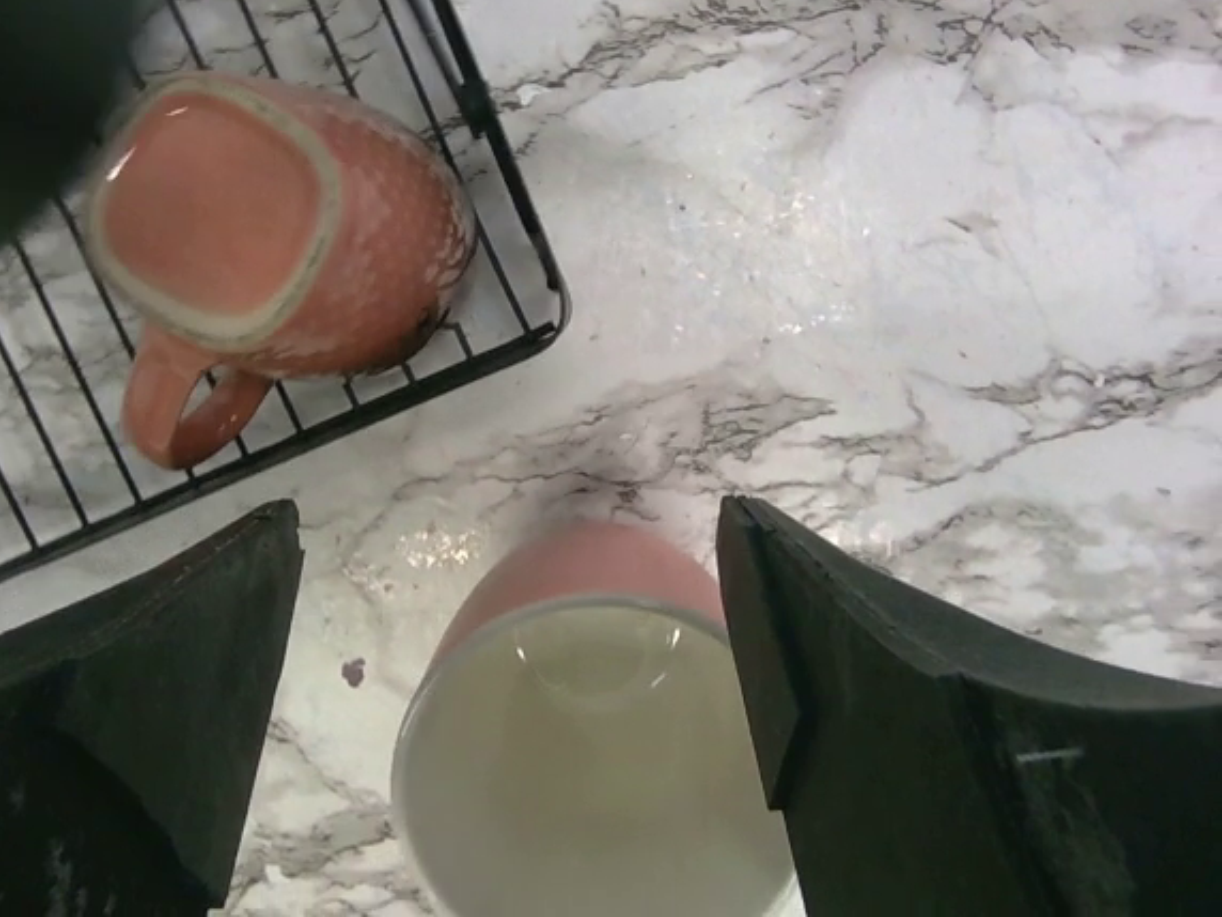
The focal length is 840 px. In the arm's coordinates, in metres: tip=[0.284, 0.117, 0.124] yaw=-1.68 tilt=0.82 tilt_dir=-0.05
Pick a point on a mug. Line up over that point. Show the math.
Mug: pixel (573, 768)
Going straight down, the gripper lands at: (554, 456)
Gap right in the picture: about 0.006 m
Gap up in the picture: about -0.083 m
Picture right, in the arm's axes = (cos(yaw), sin(yaw)) = (cos(-1.68), sin(-1.68)) = (-0.109, -0.994)
Picture up, in the arm's axes = (-sin(yaw), cos(yaw)) = (0.994, -0.109)
Move = gap right * picture right + gap up * picture up = 0.006 * (-0.109, -0.994) + (-0.083) * (0.994, -0.109) = (-0.083, 0.003) m
New position = tip + move = (0.284, 0.117) + (-0.083, 0.003) = (0.201, 0.120) m
Length of the move = sqrt((-0.083)^2 + 0.003^2) = 0.083 m
Already lined up (within 0.02 m)? 0.083 >= 0.02, so no
